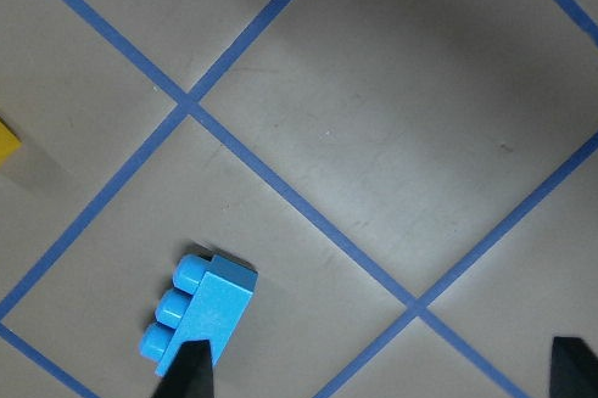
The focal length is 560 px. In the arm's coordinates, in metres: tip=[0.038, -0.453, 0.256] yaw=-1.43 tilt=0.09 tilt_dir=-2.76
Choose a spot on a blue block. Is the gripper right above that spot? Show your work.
Blue block: at (208, 300)
Going straight down, the gripper lands at: (352, 153)
Offset right in the picture ≈ -0.105 m
Offset up in the picture ≈ -0.098 m
Picture right, in the arm's axes = (cos(yaw), sin(yaw)) = (cos(-1.43), sin(-1.43)) = (0.140, -0.990)
Picture up, in the arm's axes = (-sin(yaw), cos(yaw)) = (0.990, 0.140)
Move = offset right × picture right + offset up × picture up = -0.105 × (0.140, -0.990) + (-0.098) × (0.990, 0.140) = (-0.112, 0.090) m
New position = tip + move = (0.038, -0.453) + (-0.112, 0.090) = (-0.074, -0.363) m
Length of the move = √((-0.112)² + 0.090²) = 0.144 m
Lined up (within 0.02 m)? 0.144 ≥ 0.02, so no
